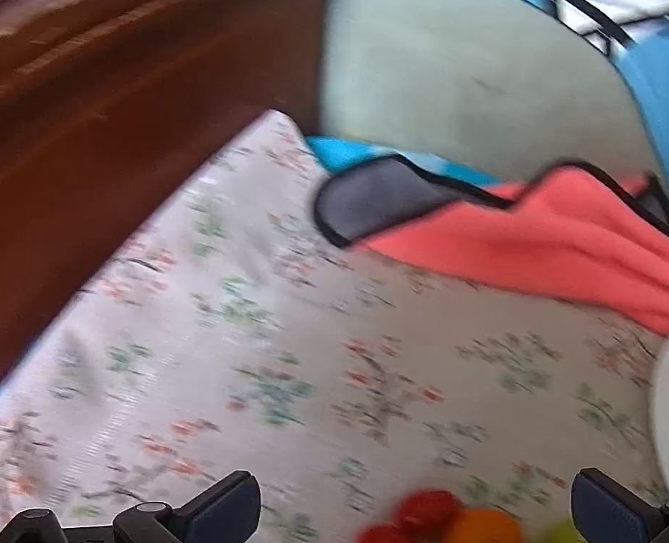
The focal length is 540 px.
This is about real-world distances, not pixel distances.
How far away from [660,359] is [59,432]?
0.31 metres

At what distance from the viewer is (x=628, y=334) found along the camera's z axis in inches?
11.31

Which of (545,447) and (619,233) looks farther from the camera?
(619,233)

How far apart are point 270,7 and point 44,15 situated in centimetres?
18.3

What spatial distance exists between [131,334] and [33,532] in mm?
182

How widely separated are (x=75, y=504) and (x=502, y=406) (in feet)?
0.69

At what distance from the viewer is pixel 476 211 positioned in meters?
0.30

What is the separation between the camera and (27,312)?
0.23 m

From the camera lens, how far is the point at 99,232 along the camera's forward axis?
260 millimetres

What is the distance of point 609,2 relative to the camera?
28.7cm

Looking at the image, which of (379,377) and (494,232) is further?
(494,232)

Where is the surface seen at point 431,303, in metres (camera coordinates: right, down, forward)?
(0.054, 0.018, 0.299)

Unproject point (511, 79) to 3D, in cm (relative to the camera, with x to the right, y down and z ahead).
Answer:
(12.3, -14.4, 36.0)

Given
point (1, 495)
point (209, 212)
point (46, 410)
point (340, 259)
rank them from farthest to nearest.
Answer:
point (340, 259) → point (209, 212) → point (46, 410) → point (1, 495)

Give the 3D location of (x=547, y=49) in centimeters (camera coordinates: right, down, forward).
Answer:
(14.0, -16.0, 33.1)

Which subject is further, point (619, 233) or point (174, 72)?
point (619, 233)

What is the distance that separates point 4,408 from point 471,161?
1.198ft

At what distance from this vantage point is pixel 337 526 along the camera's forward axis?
203 millimetres

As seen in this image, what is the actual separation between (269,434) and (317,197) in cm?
16.8

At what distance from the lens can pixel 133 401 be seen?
24.8 centimetres

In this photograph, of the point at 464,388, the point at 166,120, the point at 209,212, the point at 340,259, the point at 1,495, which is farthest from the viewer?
the point at 340,259

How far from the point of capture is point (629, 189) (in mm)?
314

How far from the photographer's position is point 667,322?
0.29 meters
